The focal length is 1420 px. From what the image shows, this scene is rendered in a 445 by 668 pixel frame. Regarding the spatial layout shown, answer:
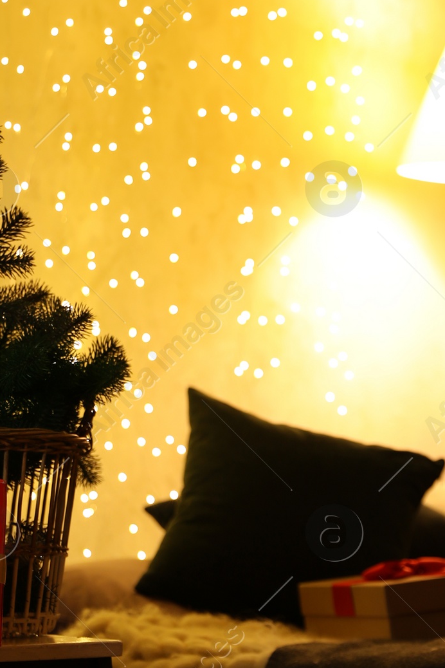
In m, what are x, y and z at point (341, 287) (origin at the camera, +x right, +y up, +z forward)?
(0.32, 0.13, 3.89)

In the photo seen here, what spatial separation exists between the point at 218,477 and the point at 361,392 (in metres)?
1.57

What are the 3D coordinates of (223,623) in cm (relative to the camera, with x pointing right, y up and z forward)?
(0, -44, 215)

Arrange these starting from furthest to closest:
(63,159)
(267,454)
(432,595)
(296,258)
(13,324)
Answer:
(296,258)
(63,159)
(267,454)
(432,595)
(13,324)

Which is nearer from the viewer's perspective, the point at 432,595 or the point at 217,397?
the point at 432,595

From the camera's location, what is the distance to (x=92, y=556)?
3.00 meters

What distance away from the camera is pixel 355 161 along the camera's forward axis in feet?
13.1

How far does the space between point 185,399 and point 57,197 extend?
605mm

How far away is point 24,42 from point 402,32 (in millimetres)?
1617

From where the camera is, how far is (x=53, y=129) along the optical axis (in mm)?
2996

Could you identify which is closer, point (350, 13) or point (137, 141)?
point (137, 141)

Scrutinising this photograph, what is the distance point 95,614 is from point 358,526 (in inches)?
21.8

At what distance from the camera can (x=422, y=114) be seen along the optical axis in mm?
3783

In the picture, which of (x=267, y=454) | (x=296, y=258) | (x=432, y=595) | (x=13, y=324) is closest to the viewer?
(x=13, y=324)

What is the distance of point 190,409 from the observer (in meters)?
2.62

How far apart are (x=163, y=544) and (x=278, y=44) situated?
170 centimetres

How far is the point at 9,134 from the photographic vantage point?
2920mm

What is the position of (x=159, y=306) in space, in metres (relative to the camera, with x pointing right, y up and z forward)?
(-0.14, 0.06, 3.20)

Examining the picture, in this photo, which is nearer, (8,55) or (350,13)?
(8,55)

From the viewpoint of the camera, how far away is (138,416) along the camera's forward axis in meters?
3.13

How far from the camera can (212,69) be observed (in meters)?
3.42

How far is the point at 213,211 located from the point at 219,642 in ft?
5.41

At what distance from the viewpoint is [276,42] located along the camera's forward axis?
143 inches
